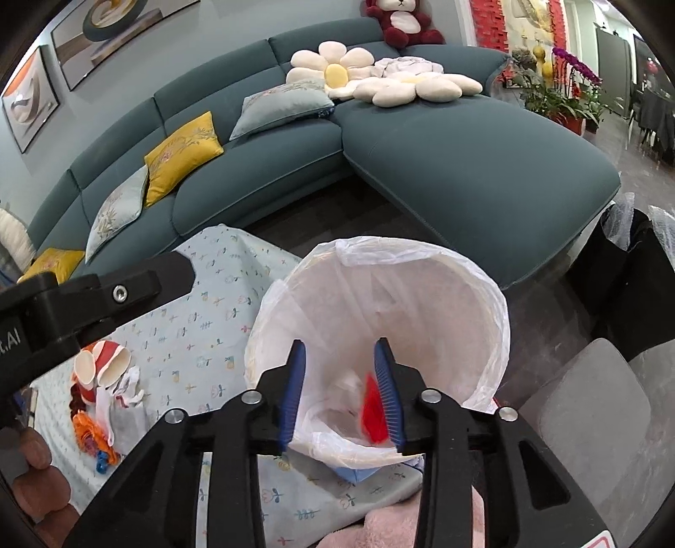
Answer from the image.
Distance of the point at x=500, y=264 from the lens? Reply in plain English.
Close to 40.1 cm.

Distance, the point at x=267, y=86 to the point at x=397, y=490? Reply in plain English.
roughly 158.2 cm

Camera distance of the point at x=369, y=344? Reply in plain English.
That's 42.6 cm.

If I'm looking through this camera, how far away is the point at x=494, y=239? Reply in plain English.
Roughly 40.6 cm from the viewpoint.

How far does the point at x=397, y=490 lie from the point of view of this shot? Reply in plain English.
Maybe 22.7 cm.

